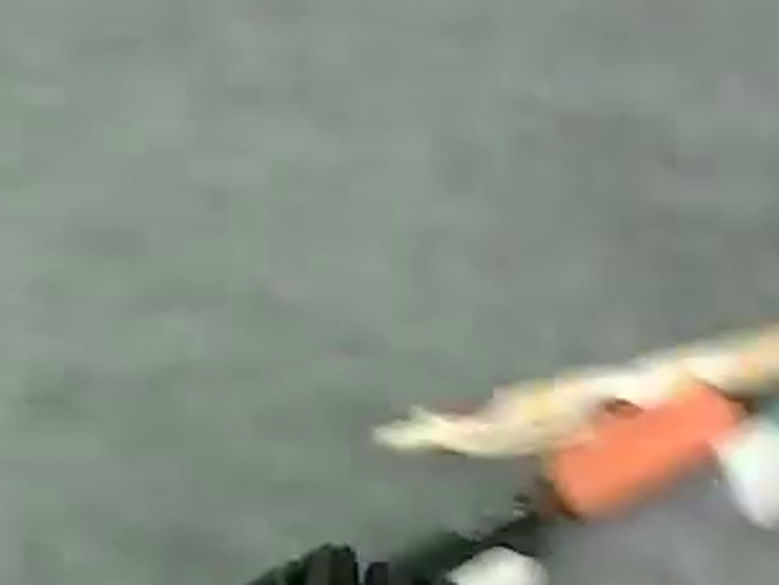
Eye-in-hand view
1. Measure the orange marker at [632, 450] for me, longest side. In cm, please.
4.5
